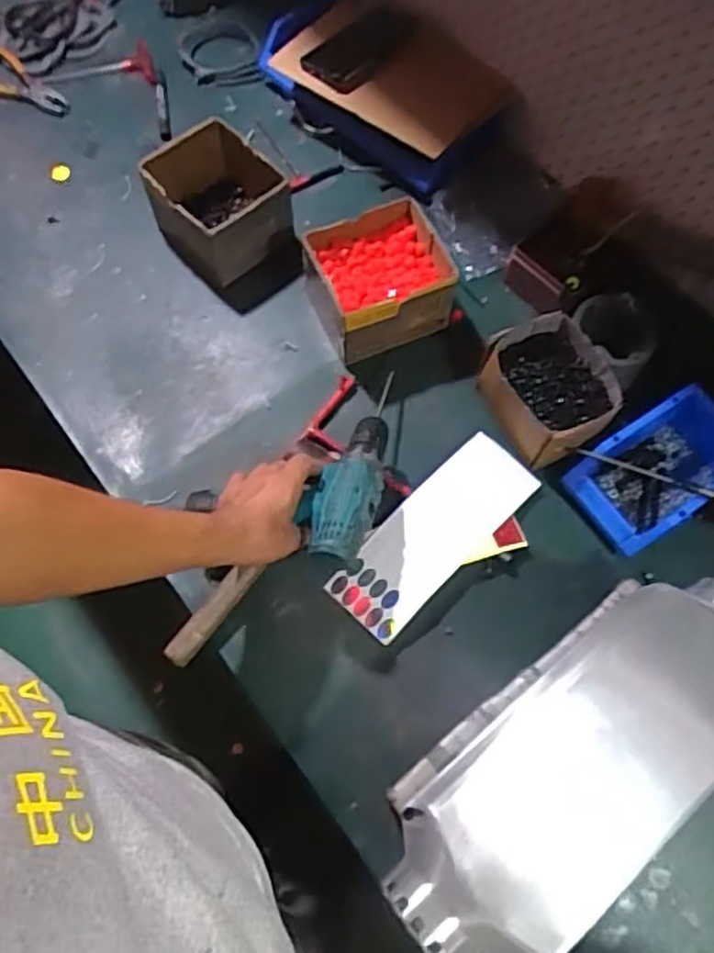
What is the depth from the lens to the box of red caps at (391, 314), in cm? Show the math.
Edges: (312, 305), (448, 253)
Physical size across the line of sight ≈ 18.0 cm
Size in pixels = √((448 - 312)² + (305 - 253)²) = 146 px
Focal length ≈ 700 px
Depth = focal length × physical size / size in pixels = 700 × 18.0 / 146 = 86.3 cm
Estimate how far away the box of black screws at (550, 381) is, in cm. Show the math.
Edges: (505, 329), (580, 447)
Physical size across the line of sight ≈ 16.1 cm
Size in pixels = √((580 - 505)² + (447 - 329)²) = 140 px
Depth = focal length × physical size / size in pixels = 700 × 16.1 / 140 = 80.5 cm
